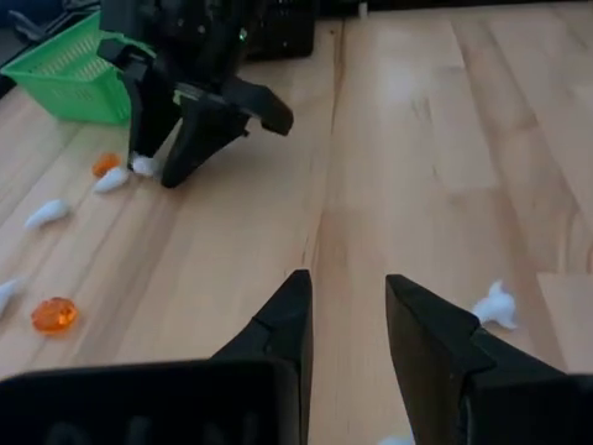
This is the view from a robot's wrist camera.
Estimate the distance between the camera and the surface at [4, 172]. Measure in centimetres. Roughly is fine.
Answer: 39 cm
At what distance from the camera does the surface at [377, 67] appear (centimetres)? Roughly is fine.
Answer: 43 cm
How much distance separates the camera from the surface at [45, 89] (centimetres)? Roughly is fine.
Answer: 40 cm
